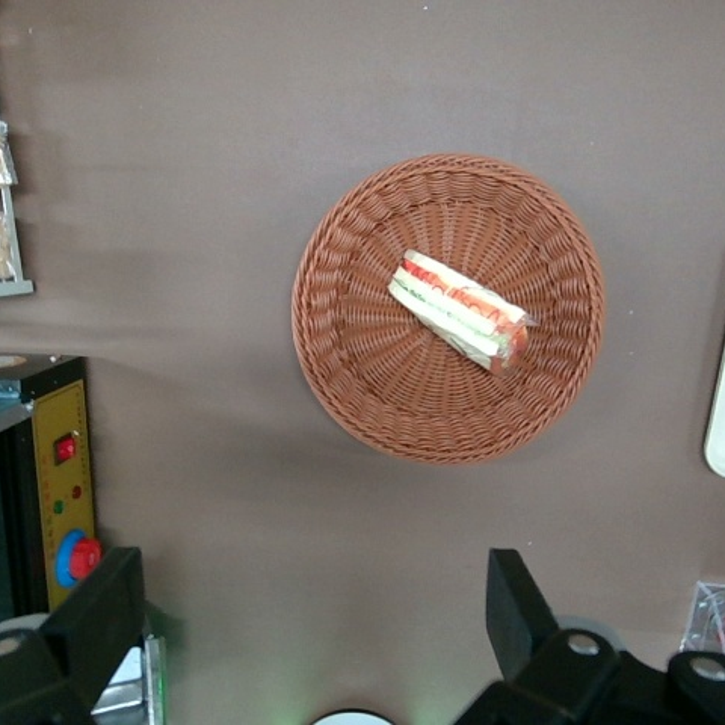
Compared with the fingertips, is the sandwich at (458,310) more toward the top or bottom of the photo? top
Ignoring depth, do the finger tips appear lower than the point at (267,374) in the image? yes
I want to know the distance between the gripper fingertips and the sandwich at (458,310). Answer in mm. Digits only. 374
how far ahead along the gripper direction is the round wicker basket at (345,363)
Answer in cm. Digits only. 44.4
